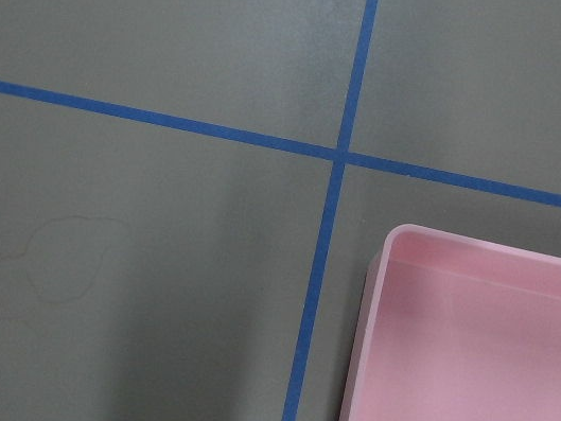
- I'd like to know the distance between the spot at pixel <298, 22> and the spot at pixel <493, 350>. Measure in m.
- About 0.311 meters apart.
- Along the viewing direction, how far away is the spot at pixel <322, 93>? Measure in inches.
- Approximately 16.2 inches.
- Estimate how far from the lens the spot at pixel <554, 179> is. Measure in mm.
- Estimated at 399 millimeters.
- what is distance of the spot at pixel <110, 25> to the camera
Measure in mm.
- Looks like 424 millimeters.
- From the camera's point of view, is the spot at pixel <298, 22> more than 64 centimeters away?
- No.
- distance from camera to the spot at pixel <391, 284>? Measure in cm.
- It's roughly 38.3 centimeters from the lens.
